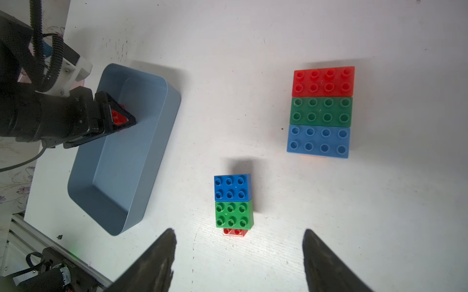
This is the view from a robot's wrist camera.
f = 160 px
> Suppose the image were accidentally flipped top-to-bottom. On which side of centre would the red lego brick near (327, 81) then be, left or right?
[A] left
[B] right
[B]
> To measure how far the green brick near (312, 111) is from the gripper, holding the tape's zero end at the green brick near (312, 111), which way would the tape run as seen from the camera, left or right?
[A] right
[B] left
[B]
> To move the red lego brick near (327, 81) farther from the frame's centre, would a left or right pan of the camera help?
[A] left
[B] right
[A]
